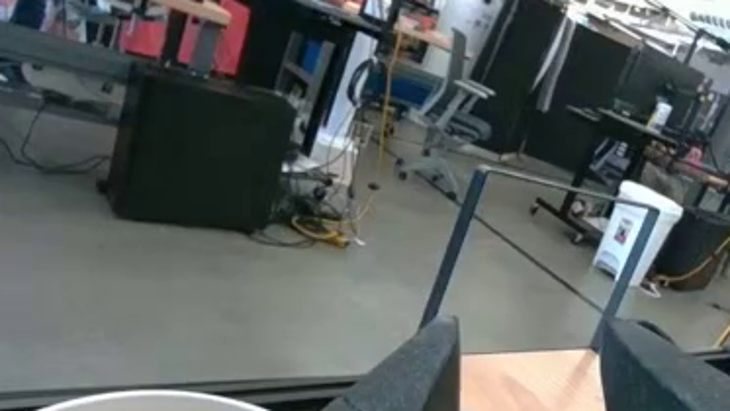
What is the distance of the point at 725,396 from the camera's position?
6.8 centimetres

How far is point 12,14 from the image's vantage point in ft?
9.391

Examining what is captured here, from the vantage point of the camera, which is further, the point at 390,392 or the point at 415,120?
the point at 415,120

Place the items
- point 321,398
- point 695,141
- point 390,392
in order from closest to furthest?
point 390,392, point 321,398, point 695,141

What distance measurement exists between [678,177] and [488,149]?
5.539 feet

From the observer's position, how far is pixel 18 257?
2.354 meters

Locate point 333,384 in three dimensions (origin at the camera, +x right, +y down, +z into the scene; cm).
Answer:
(-1.9, 11.7, 42.0)

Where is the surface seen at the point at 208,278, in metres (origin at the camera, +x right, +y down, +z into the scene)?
(-0.595, 0.290, 2.605)

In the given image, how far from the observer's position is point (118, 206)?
2876mm

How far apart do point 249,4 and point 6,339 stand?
224.9 cm

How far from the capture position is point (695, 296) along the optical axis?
14.473 feet

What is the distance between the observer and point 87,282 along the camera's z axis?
7.627 feet

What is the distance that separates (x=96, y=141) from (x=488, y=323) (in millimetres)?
2055

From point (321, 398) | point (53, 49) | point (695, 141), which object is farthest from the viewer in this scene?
point (695, 141)

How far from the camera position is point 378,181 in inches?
191.66

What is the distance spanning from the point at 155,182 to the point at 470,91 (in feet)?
10.012

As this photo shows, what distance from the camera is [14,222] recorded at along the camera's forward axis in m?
2.584

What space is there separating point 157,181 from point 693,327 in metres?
3.207

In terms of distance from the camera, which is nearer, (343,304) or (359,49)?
(343,304)

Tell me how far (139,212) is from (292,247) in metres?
0.682

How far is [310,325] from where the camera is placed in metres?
2.501

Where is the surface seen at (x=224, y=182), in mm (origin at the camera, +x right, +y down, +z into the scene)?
(-610, -97, 2989)

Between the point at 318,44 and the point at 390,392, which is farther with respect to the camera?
the point at 318,44
